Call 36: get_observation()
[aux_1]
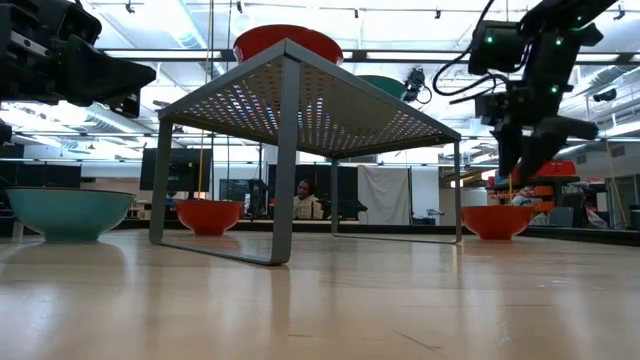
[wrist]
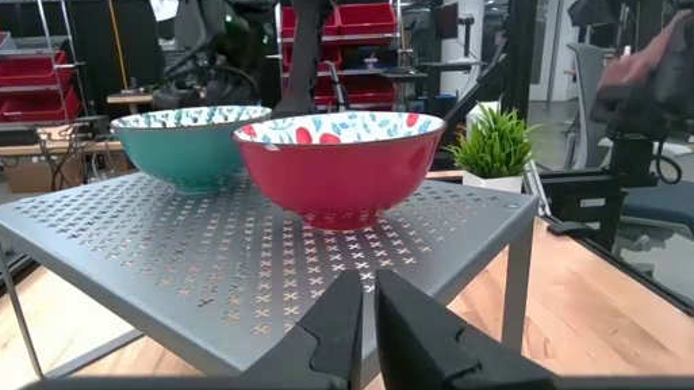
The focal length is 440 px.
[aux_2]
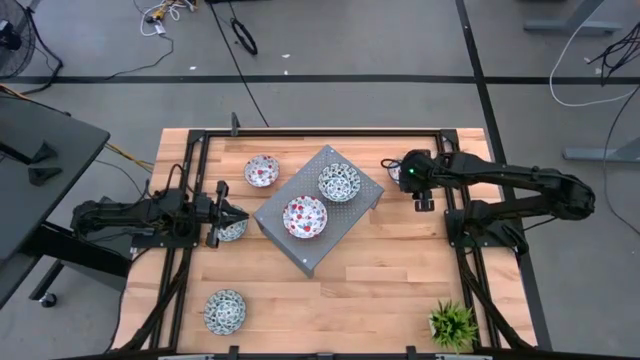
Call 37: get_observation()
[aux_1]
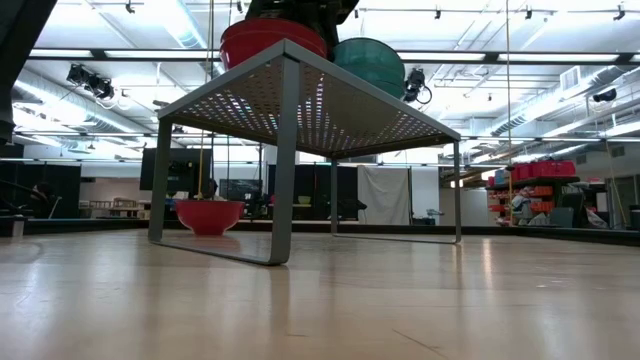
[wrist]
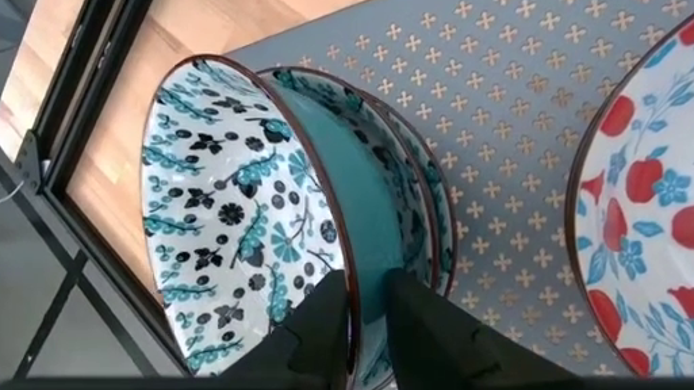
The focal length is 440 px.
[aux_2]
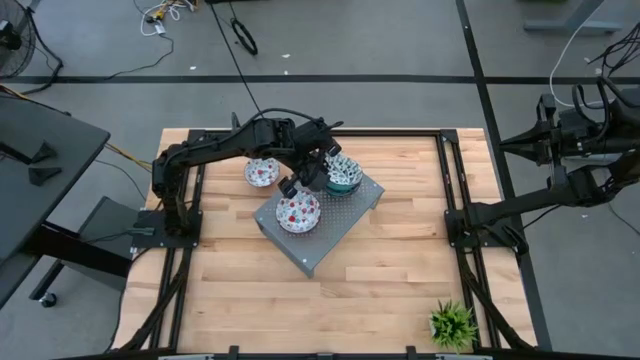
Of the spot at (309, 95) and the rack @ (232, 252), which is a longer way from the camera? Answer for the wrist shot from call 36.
The spot at (309, 95).
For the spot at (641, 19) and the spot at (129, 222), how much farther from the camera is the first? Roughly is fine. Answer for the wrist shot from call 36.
53 cm.
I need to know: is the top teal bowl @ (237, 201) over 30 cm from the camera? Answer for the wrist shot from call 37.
No.
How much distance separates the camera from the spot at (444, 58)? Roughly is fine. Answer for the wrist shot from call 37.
20 cm.
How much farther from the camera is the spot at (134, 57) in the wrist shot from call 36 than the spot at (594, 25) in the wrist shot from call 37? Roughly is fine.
433 cm.
